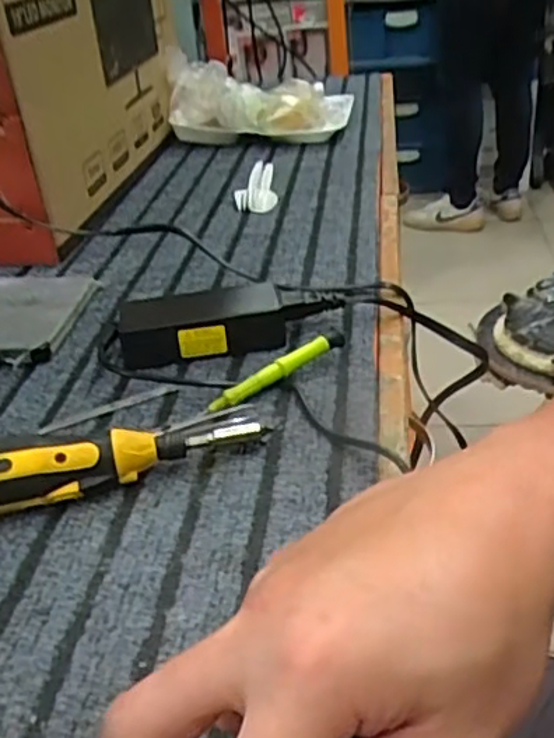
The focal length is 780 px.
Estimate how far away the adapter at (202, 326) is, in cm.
52.7
